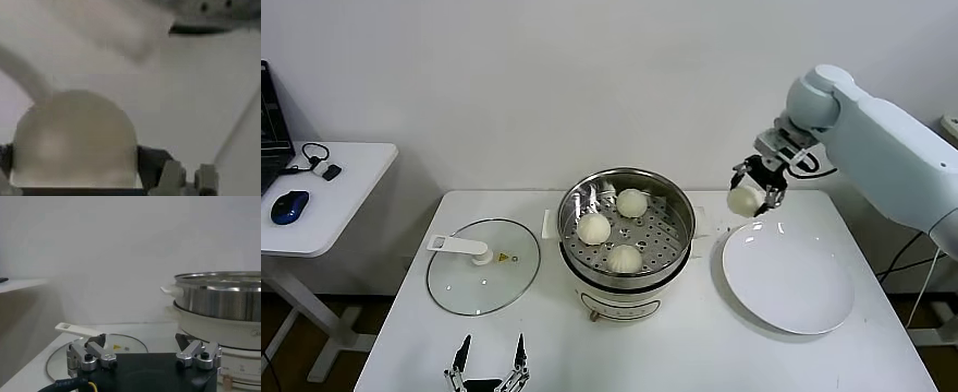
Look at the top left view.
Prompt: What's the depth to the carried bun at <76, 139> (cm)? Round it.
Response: 21cm

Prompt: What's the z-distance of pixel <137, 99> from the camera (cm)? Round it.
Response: 48cm

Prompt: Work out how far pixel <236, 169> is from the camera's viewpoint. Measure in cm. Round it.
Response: 54cm

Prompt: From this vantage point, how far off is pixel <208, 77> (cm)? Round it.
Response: 51cm

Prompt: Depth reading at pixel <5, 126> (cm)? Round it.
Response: 41cm

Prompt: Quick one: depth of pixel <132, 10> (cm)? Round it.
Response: 25cm

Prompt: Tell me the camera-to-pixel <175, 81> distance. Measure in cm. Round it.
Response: 49cm

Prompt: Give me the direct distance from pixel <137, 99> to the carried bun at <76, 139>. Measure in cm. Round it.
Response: 27cm

